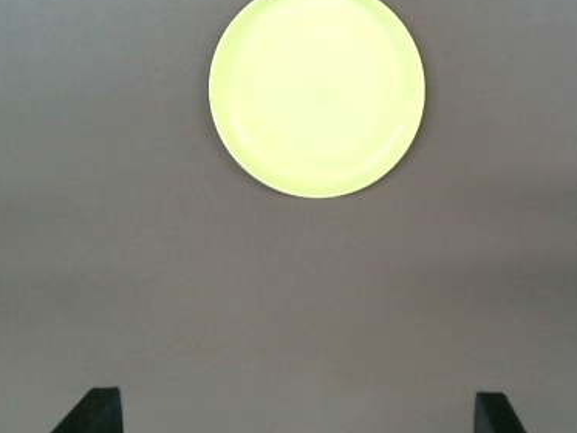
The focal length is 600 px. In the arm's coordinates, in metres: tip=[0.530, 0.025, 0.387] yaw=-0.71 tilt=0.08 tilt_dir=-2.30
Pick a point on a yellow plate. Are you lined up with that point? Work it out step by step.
Yellow plate: at (317, 85)
Spot straight below the gripper: (328, 171)
Error right in the picture: about -0.007 m
Error up in the picture: about 0.077 m
Picture right, in the arm's axes = (cos(yaw), sin(yaw)) = (cos(-0.71), sin(-0.71)) = (0.758, -0.652)
Picture up, in the arm's axes = (-sin(yaw), cos(yaw)) = (0.652, 0.758)
Move = error right * picture right + error up * picture up = -0.007 * (0.758, -0.652) + 0.077 * (0.652, 0.758) = (0.045, 0.063) m
New position = tip + move = (0.530, 0.025) + (0.045, 0.063) = (0.575, 0.088) m
Length of the move = sqrt(0.045^2 + 0.063^2) = 0.077 m
Lined up (within 0.02 m)? 0.077 >= 0.02, so no
